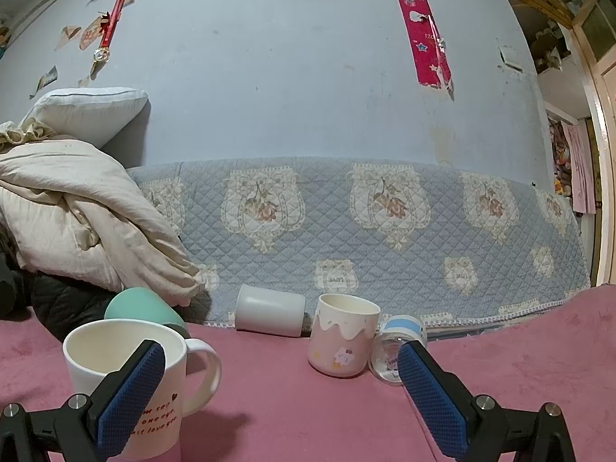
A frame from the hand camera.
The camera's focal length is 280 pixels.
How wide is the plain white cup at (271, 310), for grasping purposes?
It measures about 0.073 meters.
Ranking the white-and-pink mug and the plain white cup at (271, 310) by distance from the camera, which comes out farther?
My answer is the plain white cup.
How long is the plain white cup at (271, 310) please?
It's about 0.114 meters long.
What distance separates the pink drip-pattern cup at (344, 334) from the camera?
Estimated at 0.316 meters.
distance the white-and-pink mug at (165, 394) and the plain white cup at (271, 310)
Roughly 0.315 meters.
